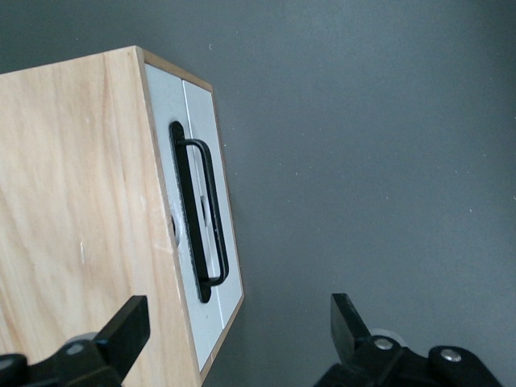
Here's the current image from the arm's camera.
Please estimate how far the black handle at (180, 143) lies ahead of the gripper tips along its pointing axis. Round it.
About 0.17 metres.

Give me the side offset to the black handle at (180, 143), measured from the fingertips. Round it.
Approximately 0.07 metres left.

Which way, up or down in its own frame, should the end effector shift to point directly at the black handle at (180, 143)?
Move the gripper up.

